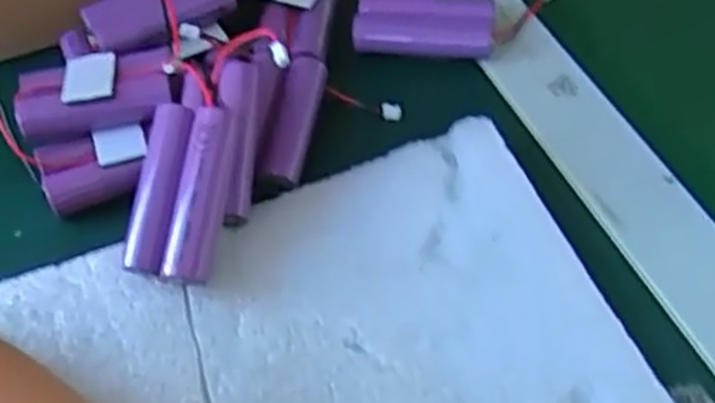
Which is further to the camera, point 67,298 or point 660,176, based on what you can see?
point 660,176

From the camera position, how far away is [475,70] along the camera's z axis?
40.8 cm

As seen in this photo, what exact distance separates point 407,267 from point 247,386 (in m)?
0.075

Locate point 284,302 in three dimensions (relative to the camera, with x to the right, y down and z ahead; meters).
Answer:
(-0.027, 0.038, 0.317)

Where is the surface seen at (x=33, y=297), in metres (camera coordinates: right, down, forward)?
(-0.126, 0.037, 0.326)

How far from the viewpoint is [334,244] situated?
0.334 metres

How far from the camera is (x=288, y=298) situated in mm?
319

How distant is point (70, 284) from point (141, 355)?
0.045 meters

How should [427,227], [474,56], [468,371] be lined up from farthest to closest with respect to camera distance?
1. [474,56]
2. [427,227]
3. [468,371]

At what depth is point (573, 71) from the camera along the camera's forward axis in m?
0.406

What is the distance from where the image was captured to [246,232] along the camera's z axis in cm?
34.1

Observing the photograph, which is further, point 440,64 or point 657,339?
point 440,64

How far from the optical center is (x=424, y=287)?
1.049ft

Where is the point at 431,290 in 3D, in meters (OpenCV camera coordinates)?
(0.028, 0.033, 0.319)

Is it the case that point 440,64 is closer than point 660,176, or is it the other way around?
point 660,176

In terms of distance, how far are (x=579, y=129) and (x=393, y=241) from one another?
114 mm

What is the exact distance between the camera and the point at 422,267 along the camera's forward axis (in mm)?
325

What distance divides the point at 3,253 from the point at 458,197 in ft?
0.631

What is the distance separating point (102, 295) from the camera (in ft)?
1.061

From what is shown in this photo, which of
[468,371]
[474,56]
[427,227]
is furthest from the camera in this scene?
[474,56]

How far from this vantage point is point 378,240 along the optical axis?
0.332 metres

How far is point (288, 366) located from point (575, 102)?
0.619 feet

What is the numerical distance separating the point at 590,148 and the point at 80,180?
22.2 cm
